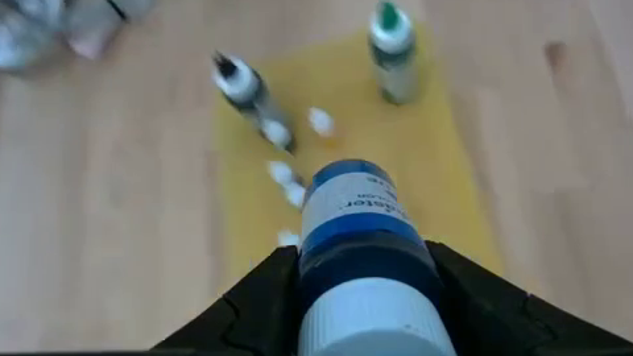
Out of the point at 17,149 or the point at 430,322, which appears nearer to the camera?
the point at 430,322

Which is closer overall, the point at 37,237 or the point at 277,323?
the point at 277,323

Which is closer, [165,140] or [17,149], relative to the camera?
[165,140]

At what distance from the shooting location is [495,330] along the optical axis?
0.07 meters

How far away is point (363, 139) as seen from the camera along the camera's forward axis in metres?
0.39

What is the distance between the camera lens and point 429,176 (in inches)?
14.49

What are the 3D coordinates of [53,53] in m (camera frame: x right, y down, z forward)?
(-0.315, -0.149, 0.507)

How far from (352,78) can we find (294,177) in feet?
0.38

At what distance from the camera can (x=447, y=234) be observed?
1.150ft

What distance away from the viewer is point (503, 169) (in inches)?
13.96

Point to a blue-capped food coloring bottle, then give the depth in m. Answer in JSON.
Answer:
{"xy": [361, 249], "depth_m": 0.083}

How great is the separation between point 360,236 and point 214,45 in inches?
16.88

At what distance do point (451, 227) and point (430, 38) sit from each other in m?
0.18

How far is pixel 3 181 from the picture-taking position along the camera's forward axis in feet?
1.59

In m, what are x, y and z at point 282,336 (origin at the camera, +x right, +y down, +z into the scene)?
(-0.006, 0.028, 0.076)

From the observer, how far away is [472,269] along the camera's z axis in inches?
3.45

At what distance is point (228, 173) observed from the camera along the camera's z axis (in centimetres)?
41.6

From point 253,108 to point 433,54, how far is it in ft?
0.58
